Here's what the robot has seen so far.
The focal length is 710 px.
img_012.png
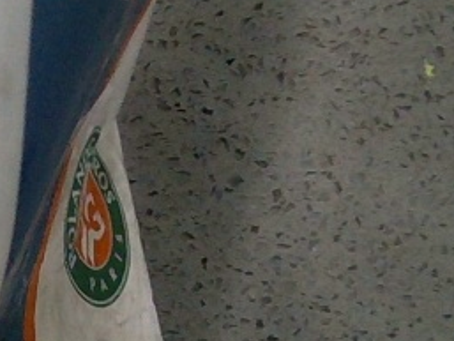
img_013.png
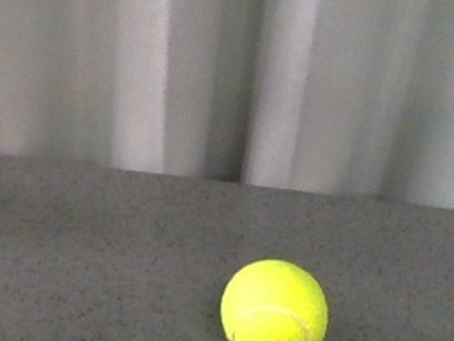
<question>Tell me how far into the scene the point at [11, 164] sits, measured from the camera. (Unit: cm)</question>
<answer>65.6 centimeters</answer>
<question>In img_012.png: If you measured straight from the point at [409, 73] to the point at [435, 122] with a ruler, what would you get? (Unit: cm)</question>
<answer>1.5 centimeters</answer>
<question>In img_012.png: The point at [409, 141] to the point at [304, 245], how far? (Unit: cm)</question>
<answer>3.4 centimeters</answer>
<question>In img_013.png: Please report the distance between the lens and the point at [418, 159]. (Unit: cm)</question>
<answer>67.8 centimeters</answer>
